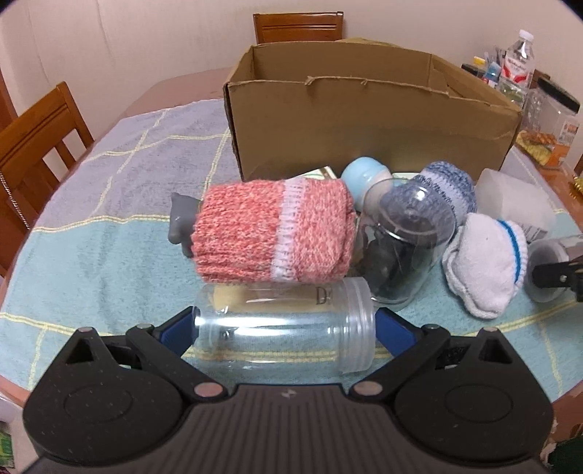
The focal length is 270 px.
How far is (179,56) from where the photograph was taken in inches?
38.85

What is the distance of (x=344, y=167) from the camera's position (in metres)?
0.239

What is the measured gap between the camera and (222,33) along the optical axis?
0.923 m

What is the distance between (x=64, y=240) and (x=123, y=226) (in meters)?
0.089

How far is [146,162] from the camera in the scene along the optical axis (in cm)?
30.8

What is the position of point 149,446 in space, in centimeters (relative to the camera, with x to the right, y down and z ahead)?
(-2.7, 4.0, 3.7)

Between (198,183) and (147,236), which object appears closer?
(147,236)

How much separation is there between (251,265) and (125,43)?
1472mm

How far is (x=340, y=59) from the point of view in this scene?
33.0 cm

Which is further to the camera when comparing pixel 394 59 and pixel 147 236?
pixel 394 59

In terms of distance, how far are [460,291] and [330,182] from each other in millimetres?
117

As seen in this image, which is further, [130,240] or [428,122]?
[130,240]

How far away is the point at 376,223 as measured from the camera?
0.440 feet

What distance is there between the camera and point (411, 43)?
940 millimetres

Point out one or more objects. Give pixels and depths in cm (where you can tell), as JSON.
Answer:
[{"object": "pink sock roll", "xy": [273, 237], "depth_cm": 12.7}, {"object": "empty clear jar", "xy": [284, 328]}]

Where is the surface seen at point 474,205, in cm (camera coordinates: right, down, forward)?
(15.0, -3.2, 18.0)

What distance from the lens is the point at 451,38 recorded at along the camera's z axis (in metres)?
0.870

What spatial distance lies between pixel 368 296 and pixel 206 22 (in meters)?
1.331
